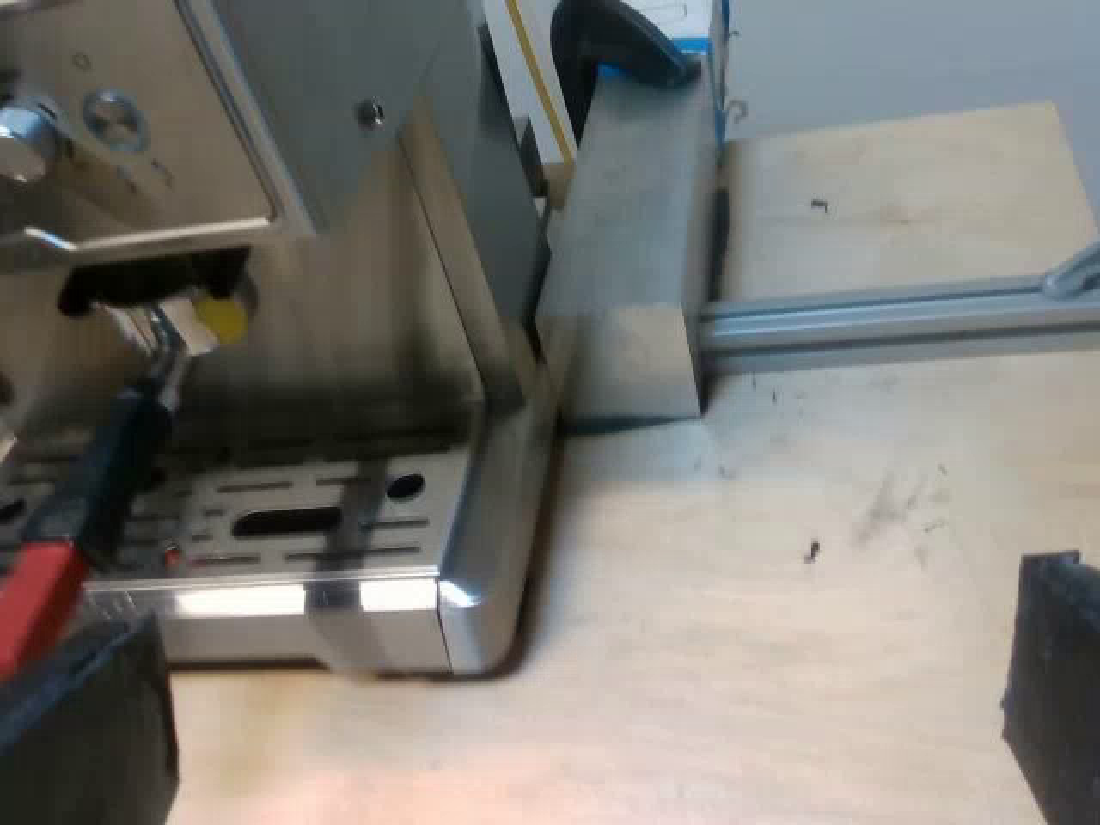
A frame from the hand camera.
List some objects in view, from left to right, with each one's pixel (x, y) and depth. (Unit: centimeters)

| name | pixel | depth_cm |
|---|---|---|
| silver espresso machine | [351, 482] | 50.5 |
| rectangular metal block | [626, 286] | 53.7 |

